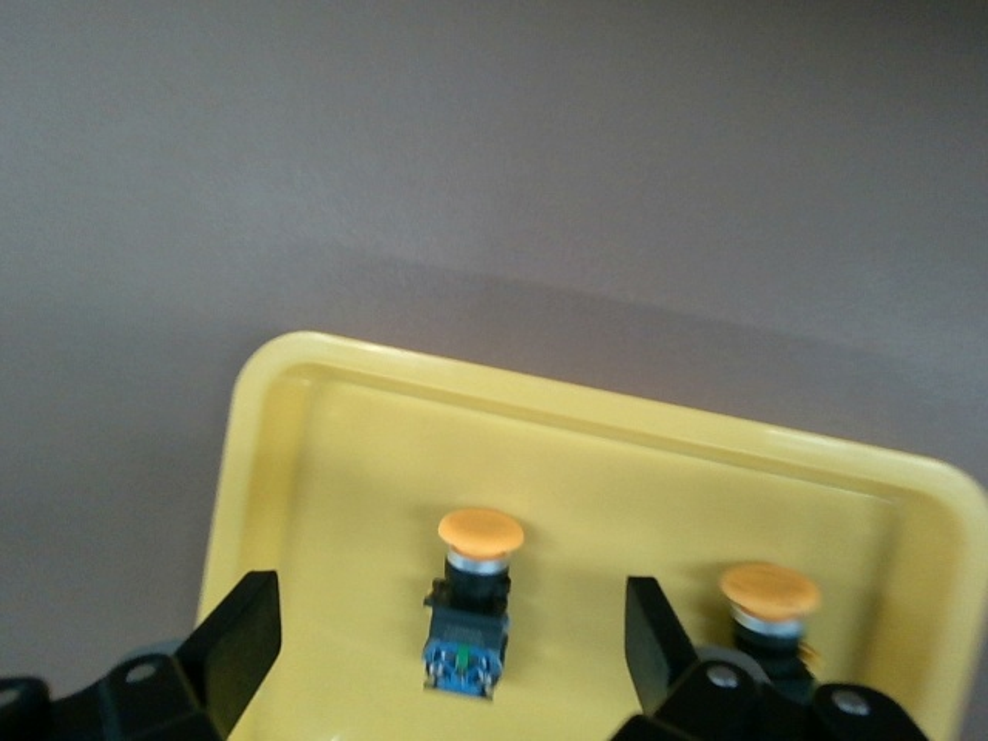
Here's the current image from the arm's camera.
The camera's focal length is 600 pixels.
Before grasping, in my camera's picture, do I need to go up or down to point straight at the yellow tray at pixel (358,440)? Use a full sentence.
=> In my own camera frame, to point at the yellow tray I have to go up.
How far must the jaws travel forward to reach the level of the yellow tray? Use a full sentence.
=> In the pointing direction, the distance still to close between the jaws and the yellow tray is 13.6 centimeters.
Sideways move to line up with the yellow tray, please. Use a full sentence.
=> The TCP must translate sideways to align with the yellow tray, by 5.7 centimeters to the left.
